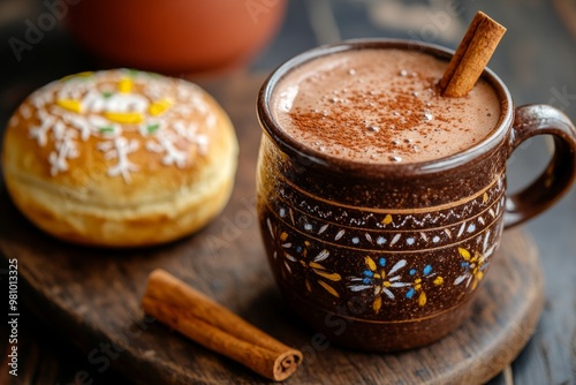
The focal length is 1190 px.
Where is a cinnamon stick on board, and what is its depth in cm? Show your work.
Location: (217, 327)
Edge pixels: (146, 287), (294, 370)
Size in the image = √((294 − 146)² + (370 − 287)²) = 170 px
Actual size ≈ 6.0 cm
Distance from the camera = focal length × actual size ÷ size in the image = 1190 × 6.0 ÷ 170 = 42.0 cm
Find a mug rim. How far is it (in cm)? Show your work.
Location: (379, 167)
Edge pixels: (257, 105), (510, 123)
Size in the image = √((510 − 257)² + (123 − 105)²) = 254 px
Actual size ≈ 8.1 cm
Distance from the camera = focal length × actual size ÷ size in the image = 1190 × 8.1 ÷ 254 = 37.9 cm
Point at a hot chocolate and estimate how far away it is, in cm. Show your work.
Location: (380, 108)
Edge pixels: (274, 97), (498, 118)
Size in the image = √((498 − 274)² + (118 − 97)²) = 225 px
Actual size ≈ 7.5 cm
Distance from the camera = focal length × actual size ÷ size in the image = 1190 × 7.5 ÷ 225 = 39.7 cm
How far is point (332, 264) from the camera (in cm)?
38.8
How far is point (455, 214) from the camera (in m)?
0.38
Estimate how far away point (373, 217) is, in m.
0.38
